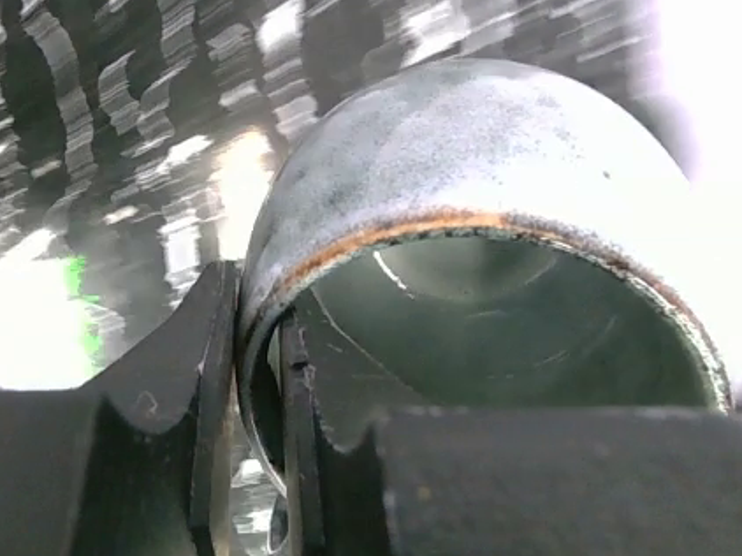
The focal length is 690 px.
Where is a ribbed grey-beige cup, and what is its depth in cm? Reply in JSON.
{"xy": [480, 217], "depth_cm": 10.4}
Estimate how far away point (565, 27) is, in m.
0.584
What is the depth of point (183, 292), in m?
0.422
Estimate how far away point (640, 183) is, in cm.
11.6
